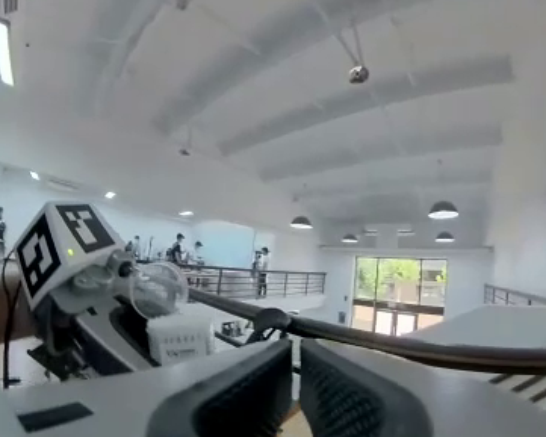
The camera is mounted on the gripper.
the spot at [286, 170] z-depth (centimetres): 543.5
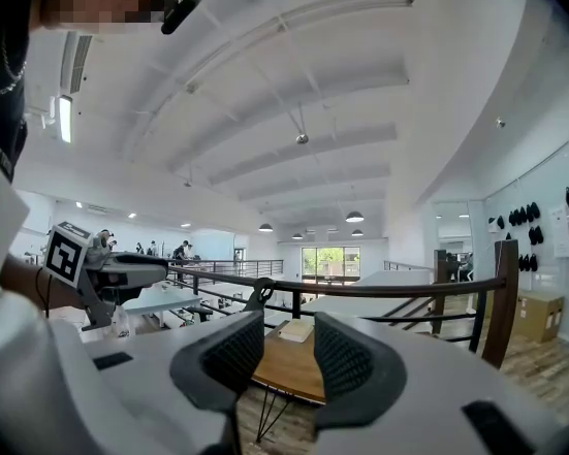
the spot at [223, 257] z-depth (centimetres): 555.0
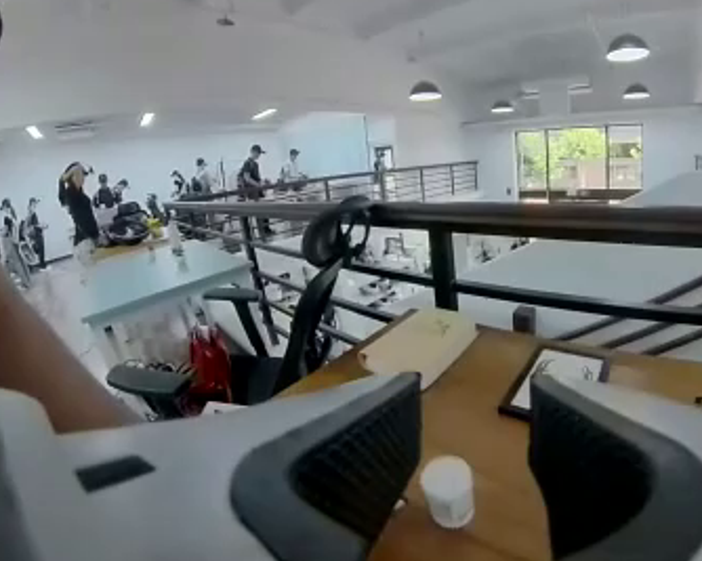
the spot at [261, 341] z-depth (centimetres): 140.9
